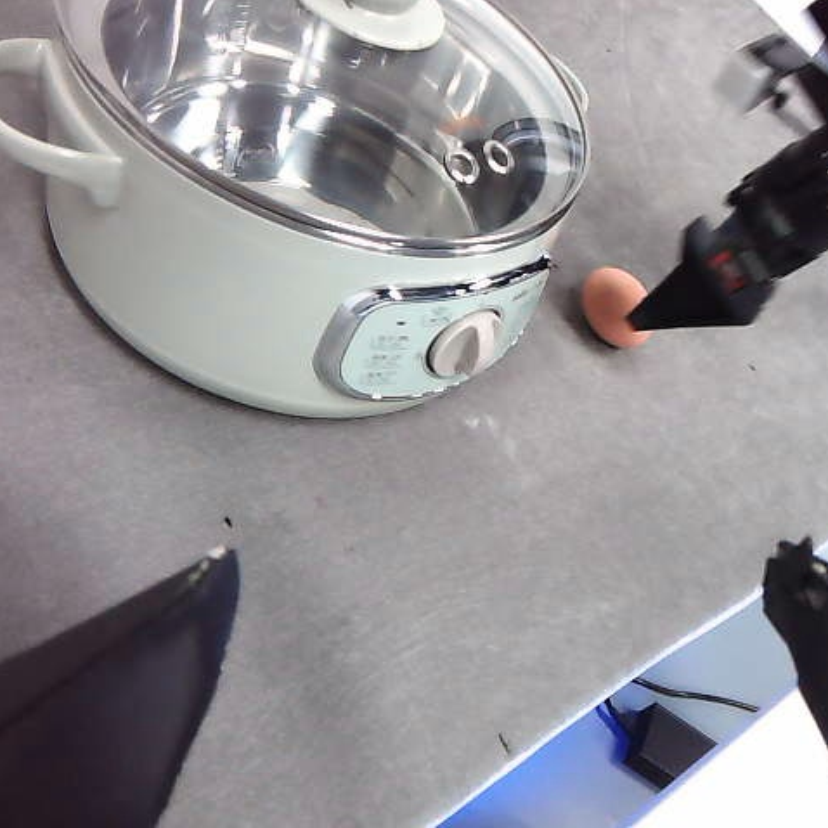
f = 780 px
Were the lid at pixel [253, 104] dragged directly away from the gripper, would it drift right or left in this view?
a) right
b) left
b)
If the image were spun half a turn in its own plane, would the pot side handle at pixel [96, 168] lie to the left or right of the knob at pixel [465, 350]?
a) right
b) left
a)
With the camera turned upside down around its lens axis, which side of the pot side handle would the lid be on, right or left?
a) right
b) left
b)
Would the egg at pixel [615, 291] have to shift left in the image to move horizontally toward the knob?
a) yes
b) no
a)
